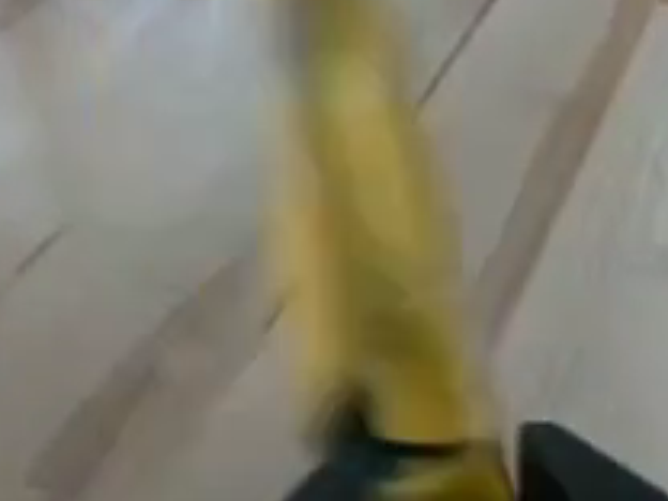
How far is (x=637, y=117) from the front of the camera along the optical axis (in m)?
0.264

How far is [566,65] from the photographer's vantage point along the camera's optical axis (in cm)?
28.2

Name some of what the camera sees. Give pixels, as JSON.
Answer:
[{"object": "yellow crayon box", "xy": [354, 239]}]

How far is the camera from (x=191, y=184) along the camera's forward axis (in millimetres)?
243

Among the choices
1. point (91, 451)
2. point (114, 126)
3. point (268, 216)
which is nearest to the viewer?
point (91, 451)

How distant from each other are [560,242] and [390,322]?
0.133m

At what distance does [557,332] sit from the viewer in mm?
208

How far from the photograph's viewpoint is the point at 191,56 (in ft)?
0.938

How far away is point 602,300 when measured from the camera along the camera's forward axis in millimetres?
214

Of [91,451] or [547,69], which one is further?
[547,69]

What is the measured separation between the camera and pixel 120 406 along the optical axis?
0.194 metres

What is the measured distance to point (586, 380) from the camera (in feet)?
0.650

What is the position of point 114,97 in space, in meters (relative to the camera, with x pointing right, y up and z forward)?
(-0.056, 0.039, 0.270)

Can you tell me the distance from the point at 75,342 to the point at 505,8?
0.168 meters

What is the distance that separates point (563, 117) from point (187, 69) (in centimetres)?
10.0

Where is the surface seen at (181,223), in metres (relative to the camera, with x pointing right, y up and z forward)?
(-0.034, 0.006, 0.233)

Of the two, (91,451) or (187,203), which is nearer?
(91,451)

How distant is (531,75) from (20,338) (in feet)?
0.489
